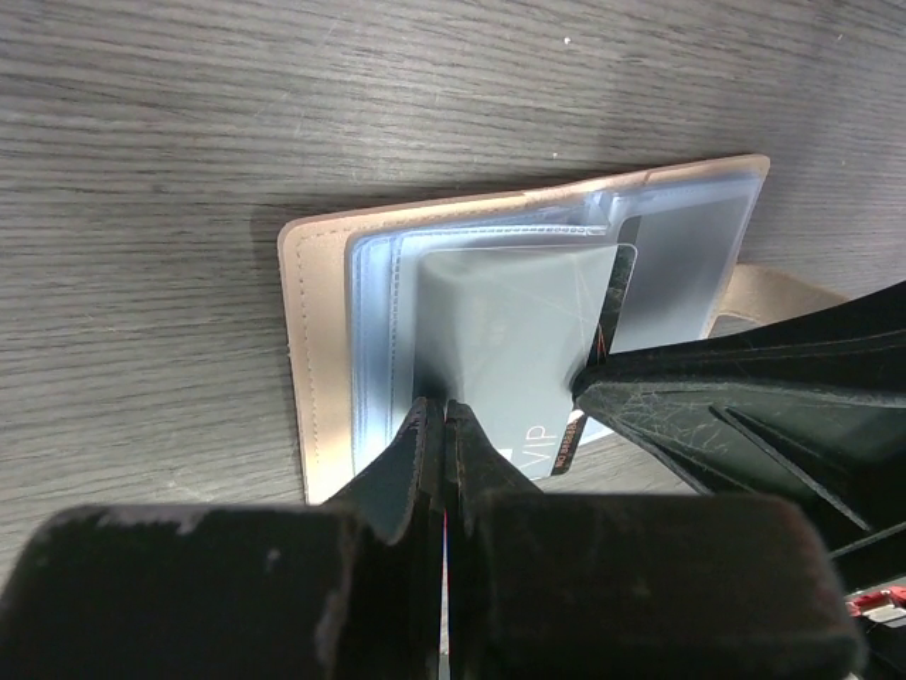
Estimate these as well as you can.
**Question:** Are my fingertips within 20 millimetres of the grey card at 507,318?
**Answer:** no

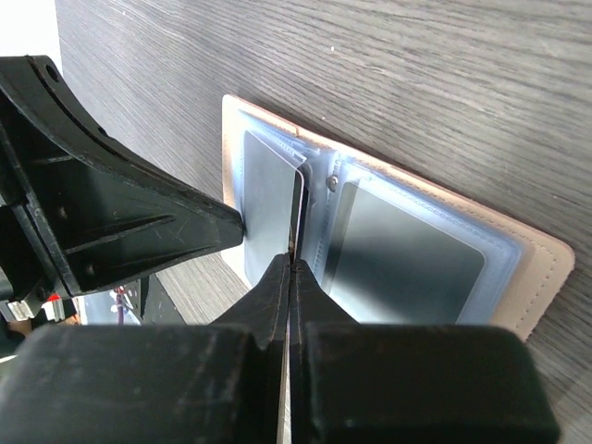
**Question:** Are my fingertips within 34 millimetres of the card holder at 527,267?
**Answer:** no

